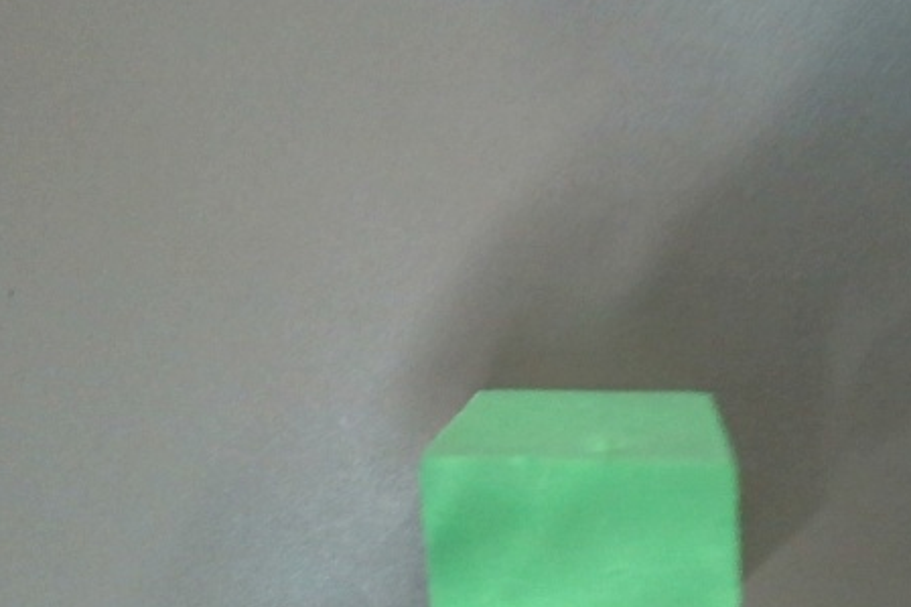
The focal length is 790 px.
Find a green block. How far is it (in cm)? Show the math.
Location: (579, 508)
Endpoints: (429, 571), (739, 571)
Size in the image = 739 - 429 = 310 px
Physical size ≈ 5.8 cm
Depth = focal length * physical size / size in the image = 790 * 5.8 / 310 = 14.8 cm
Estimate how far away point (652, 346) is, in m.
0.199
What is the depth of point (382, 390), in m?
0.207
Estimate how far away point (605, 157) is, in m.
0.192
